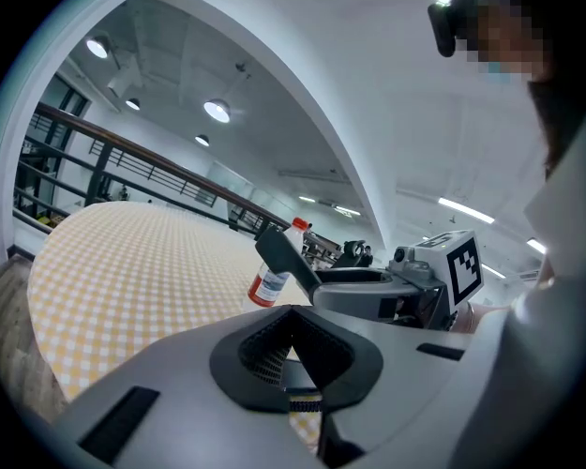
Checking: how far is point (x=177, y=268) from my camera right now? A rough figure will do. Approximately 0.27 meters.
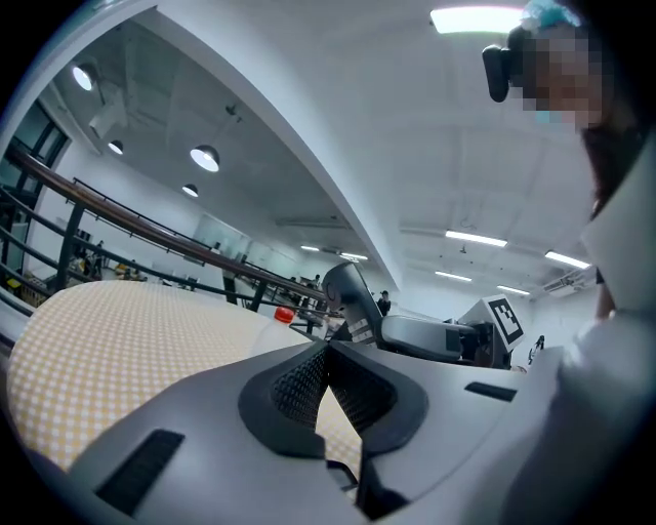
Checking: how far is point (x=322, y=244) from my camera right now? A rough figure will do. Approximately 7.12 meters.
